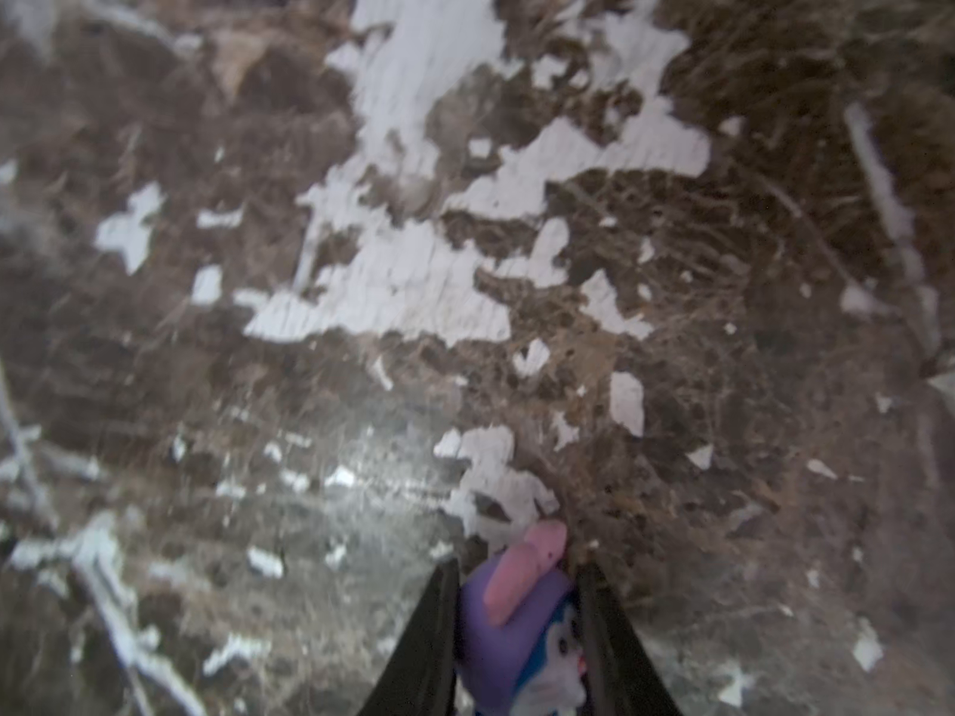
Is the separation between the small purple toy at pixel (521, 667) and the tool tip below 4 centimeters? yes
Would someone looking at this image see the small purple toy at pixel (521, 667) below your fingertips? yes
